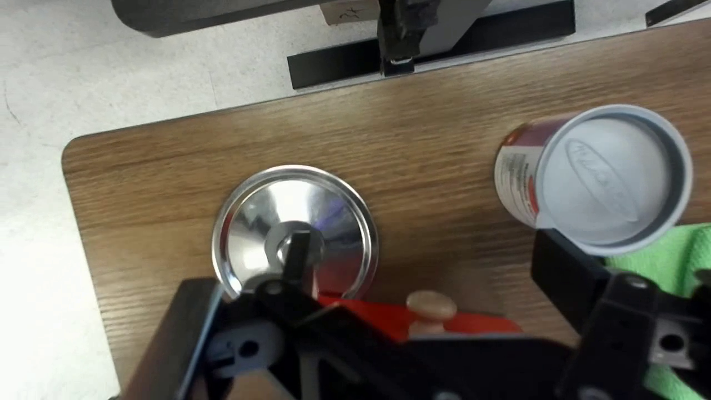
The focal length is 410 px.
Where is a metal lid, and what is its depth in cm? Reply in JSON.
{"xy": [292, 199], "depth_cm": 24.7}
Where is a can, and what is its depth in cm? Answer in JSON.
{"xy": [593, 173], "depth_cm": 17.4}
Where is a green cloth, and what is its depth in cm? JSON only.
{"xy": [667, 261], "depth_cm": 21.1}
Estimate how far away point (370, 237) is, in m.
0.247
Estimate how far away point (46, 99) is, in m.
1.044
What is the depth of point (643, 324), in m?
0.085
